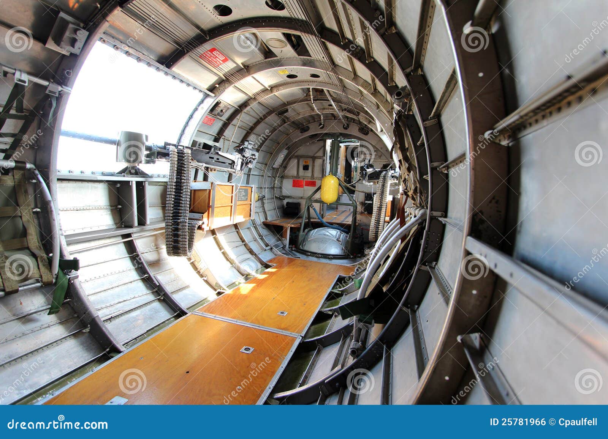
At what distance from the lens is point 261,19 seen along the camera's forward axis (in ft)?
15.1

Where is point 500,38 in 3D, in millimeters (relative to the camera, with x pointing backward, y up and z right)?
(-1396, 957, 1038)

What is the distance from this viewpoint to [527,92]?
125 cm

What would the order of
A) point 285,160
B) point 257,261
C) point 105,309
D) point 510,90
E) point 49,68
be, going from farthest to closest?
point 285,160 > point 257,261 > point 105,309 > point 49,68 > point 510,90

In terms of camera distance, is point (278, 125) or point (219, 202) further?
point (278, 125)

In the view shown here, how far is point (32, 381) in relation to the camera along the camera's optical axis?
328cm

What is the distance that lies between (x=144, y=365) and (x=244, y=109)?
678cm

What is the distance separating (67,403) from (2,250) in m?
2.26

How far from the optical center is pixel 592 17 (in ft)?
2.83

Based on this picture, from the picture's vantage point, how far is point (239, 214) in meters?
7.58

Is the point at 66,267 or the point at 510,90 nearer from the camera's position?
the point at 510,90

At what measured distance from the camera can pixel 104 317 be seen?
4.39m

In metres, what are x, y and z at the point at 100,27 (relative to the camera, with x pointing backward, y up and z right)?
(-3.77, 2.74, -2.90)

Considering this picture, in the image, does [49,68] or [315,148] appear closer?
[49,68]

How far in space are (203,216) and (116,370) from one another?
3149 mm

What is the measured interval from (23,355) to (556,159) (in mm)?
5584

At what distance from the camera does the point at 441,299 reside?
2.19 metres

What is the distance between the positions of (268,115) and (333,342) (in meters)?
7.56

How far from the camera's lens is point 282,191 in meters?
13.0

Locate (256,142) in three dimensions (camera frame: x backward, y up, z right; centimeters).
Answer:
(-963, 281, -174)

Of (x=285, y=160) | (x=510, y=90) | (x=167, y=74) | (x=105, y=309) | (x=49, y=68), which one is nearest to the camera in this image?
(x=510, y=90)

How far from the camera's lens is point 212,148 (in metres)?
6.92

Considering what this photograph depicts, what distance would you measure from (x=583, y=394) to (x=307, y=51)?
6167 millimetres
